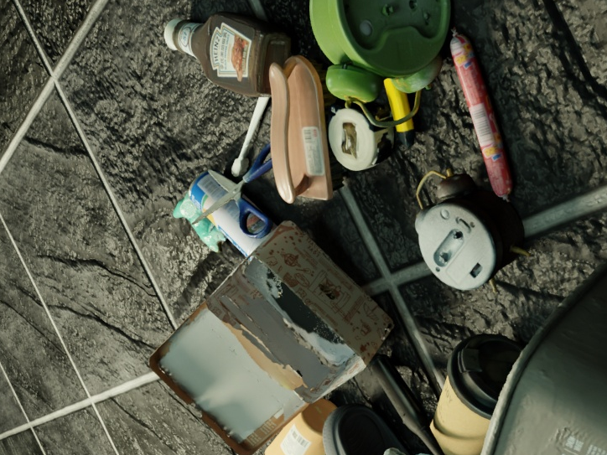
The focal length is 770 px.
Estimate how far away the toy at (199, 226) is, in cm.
102.5
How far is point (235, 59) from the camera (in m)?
0.830
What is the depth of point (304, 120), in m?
0.760
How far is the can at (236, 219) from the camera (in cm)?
94.8
